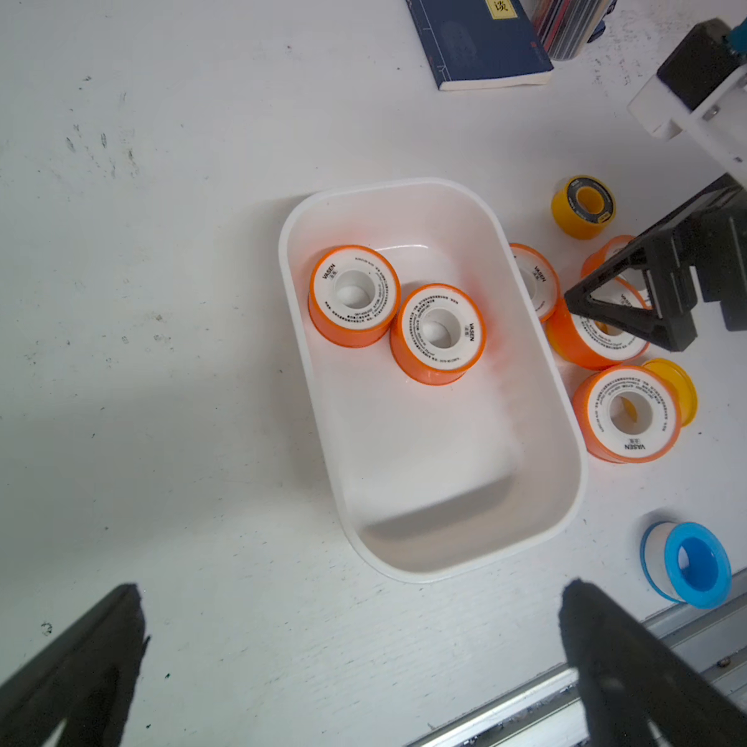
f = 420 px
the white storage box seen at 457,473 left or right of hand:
right
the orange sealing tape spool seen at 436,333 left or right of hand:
right
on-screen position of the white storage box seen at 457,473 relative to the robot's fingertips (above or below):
above
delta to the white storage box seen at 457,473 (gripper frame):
right by 6.8 cm / down by 11.8 cm / forward by 18.3 cm
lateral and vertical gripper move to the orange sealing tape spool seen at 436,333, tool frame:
right by 5.8 cm / down by 4.3 cm
